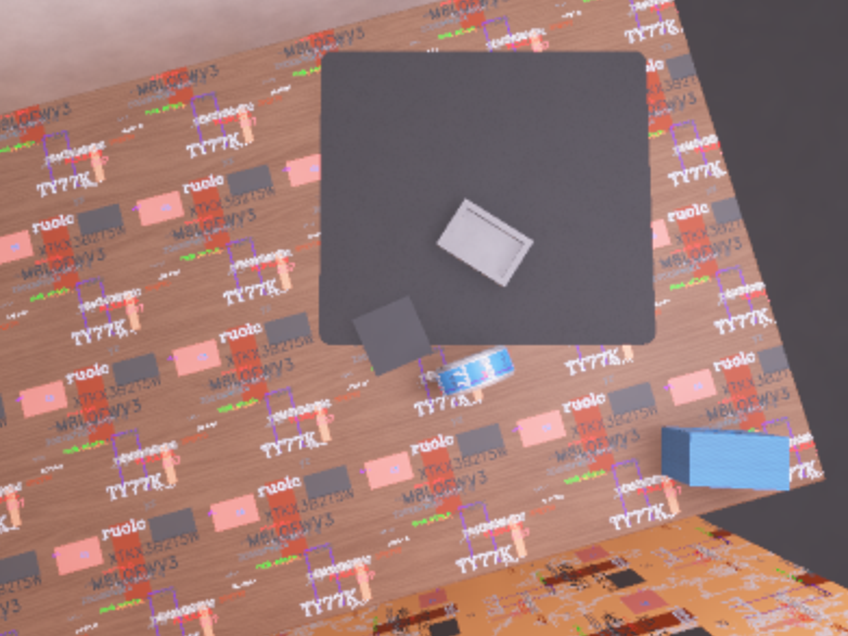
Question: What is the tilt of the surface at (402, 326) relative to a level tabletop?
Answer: 0°

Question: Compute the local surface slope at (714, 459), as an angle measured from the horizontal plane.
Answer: 0°

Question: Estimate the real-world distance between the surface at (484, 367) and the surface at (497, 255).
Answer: 15.7 cm

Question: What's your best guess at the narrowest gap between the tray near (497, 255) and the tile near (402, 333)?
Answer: 6.8 cm

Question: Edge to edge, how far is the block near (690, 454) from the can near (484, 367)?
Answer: 18.9 cm

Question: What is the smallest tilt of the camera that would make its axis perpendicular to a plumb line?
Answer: 86°

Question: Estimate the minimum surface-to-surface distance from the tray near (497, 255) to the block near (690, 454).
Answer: 24.3 cm

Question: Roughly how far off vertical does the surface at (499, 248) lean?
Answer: 89°

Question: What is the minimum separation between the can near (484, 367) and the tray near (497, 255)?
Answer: 7.1 cm

